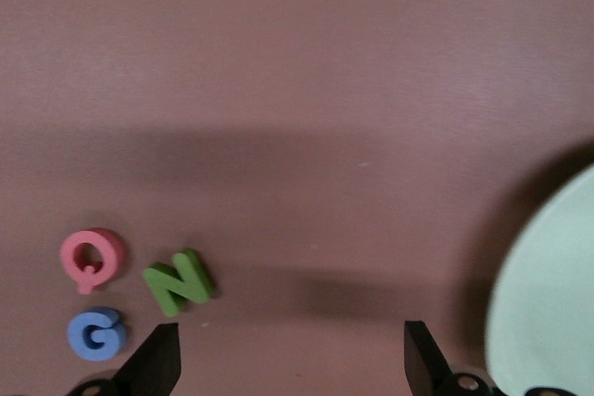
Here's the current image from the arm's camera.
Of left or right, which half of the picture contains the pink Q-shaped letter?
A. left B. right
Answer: A
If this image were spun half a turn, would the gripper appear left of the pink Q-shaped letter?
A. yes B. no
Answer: A
